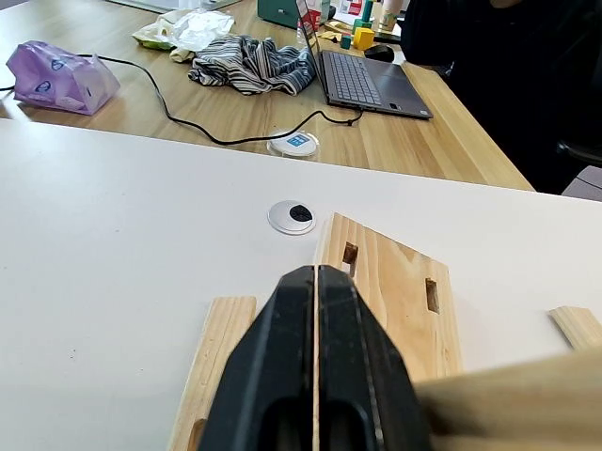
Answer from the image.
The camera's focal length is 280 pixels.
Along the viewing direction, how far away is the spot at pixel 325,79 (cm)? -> 67.3
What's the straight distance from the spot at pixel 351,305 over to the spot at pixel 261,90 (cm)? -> 62.9
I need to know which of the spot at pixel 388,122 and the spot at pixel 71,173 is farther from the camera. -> spot at pixel 388,122
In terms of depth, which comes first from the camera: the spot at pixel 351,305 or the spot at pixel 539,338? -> spot at pixel 351,305
